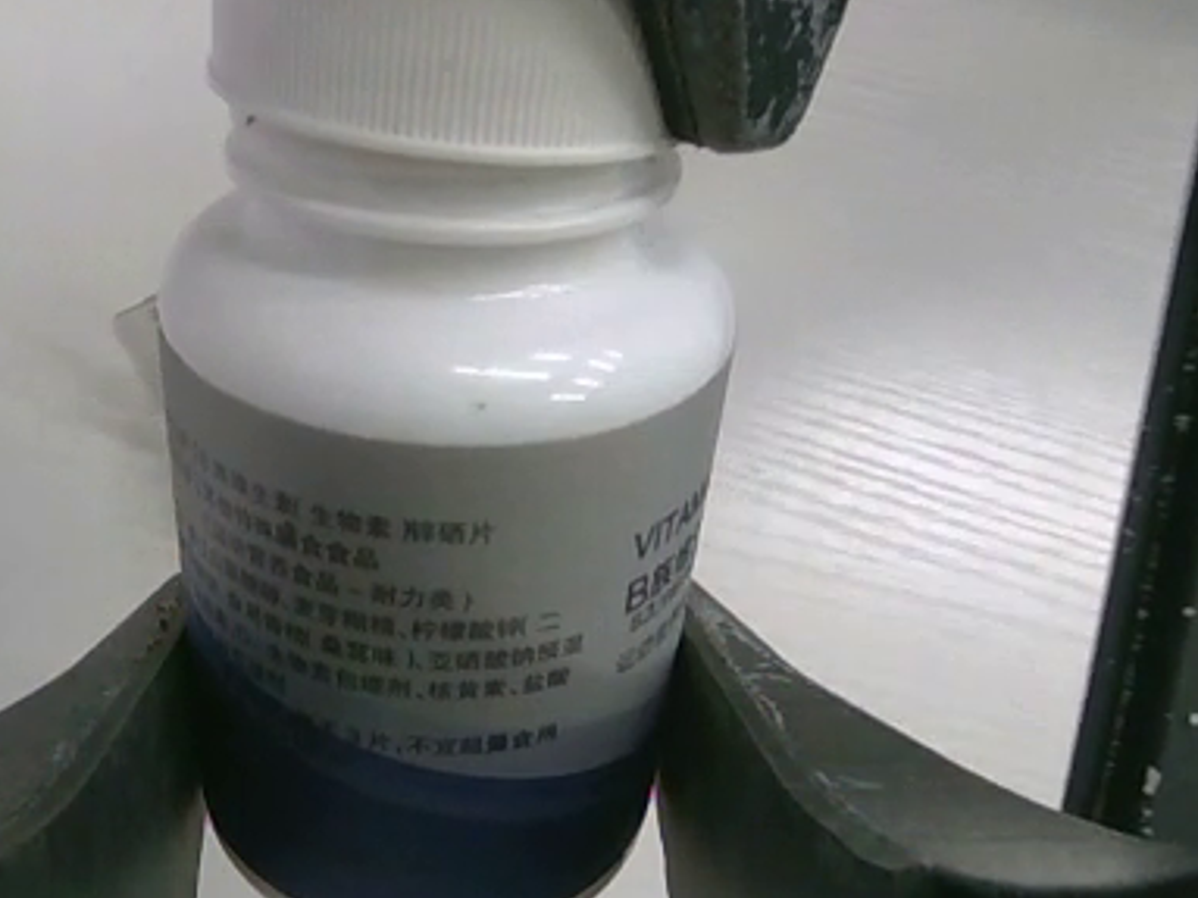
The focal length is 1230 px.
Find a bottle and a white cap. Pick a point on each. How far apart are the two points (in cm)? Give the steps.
Bottle: at (451, 345), depth ≈ 9.2 cm
White cap: at (408, 26), depth ≈ 8.4 cm
Difference in the image plane ≈ 2.1 cm
Depth difference = 9.2 - 8.4 = 0.8 cm
Straight-line distance = sqrt(difference in the image plane^2 + depth difference^2) = sqrt(2.1^2 + 0.8^2) = 2.2 cm
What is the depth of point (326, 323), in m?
0.093
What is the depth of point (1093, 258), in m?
0.355
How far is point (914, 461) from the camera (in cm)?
34.4
